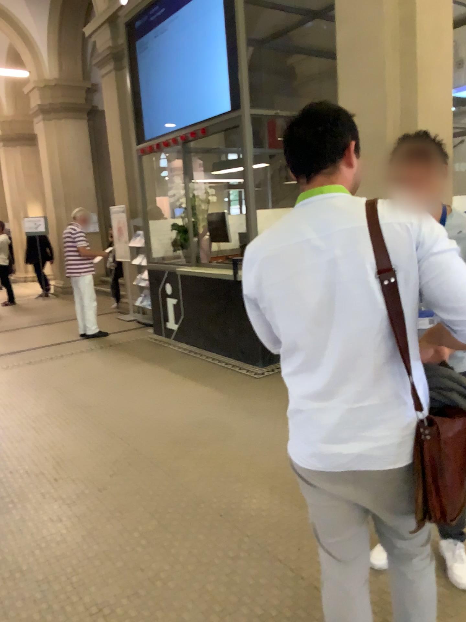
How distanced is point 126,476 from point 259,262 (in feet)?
7.46

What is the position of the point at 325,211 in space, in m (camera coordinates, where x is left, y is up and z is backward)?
(-0.23, 0.24, -1.27)

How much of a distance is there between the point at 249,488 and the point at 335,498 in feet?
5.24

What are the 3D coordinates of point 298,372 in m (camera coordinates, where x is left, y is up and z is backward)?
(-0.17, -0.17, -1.37)

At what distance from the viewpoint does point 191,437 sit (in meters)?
3.66

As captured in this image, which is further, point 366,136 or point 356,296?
point 366,136

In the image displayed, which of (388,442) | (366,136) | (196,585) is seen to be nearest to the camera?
(388,442)

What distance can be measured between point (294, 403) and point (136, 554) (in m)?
1.47

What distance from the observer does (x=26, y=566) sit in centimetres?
238

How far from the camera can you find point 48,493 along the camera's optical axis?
3.03 m

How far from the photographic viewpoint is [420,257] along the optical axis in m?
1.18

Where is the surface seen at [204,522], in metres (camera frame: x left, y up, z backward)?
(0.15, -1.09, -2.62)

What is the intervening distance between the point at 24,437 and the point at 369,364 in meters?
3.31

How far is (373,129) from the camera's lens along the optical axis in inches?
177

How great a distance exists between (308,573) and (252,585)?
0.81 feet

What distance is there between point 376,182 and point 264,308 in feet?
12.0

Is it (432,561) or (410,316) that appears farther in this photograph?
(432,561)

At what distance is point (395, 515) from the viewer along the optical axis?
1.46 metres

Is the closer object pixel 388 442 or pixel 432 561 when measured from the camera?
pixel 388 442

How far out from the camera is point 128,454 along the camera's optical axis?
136 inches

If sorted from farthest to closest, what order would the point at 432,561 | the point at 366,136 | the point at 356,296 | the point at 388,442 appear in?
1. the point at 366,136
2. the point at 432,561
3. the point at 388,442
4. the point at 356,296

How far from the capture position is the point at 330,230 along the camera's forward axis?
4.08ft

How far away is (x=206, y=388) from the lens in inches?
184
